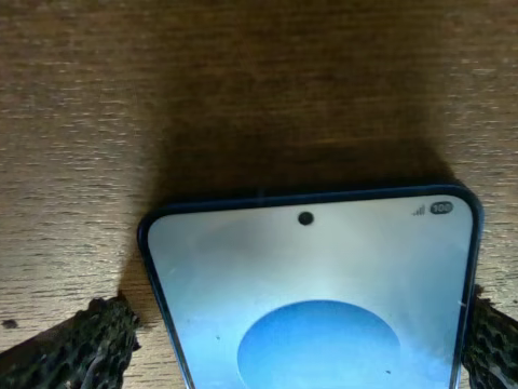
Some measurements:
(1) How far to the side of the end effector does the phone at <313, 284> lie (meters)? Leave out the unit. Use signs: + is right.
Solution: 0.003
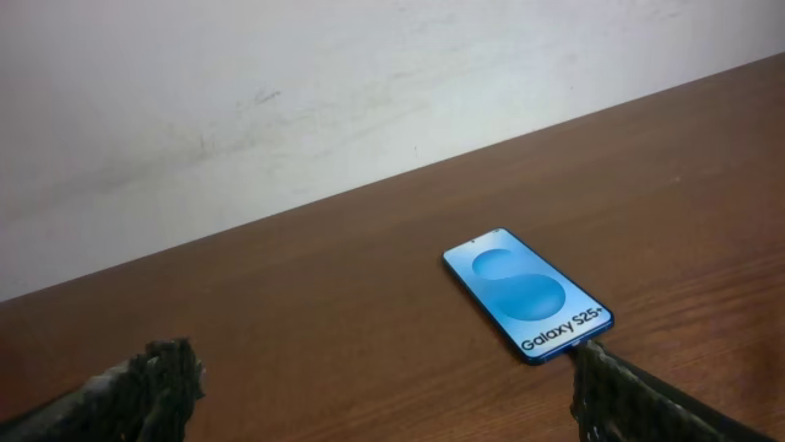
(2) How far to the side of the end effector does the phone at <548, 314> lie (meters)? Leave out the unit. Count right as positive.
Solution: 0.121
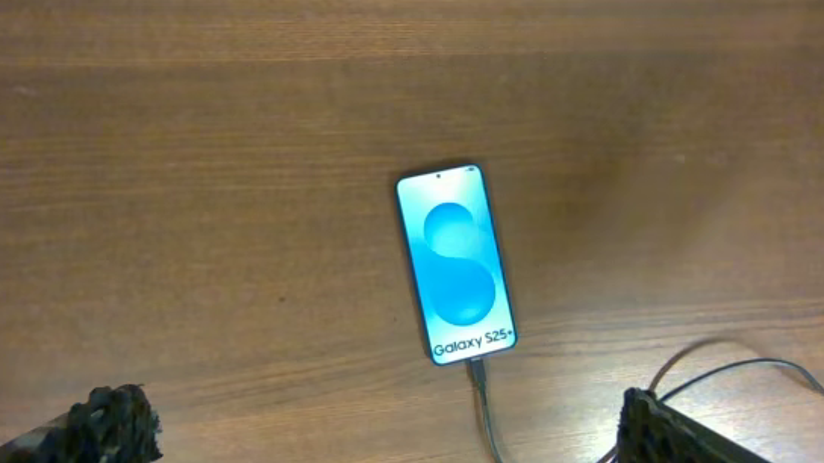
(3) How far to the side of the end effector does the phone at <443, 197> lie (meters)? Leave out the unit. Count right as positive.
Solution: 0.039
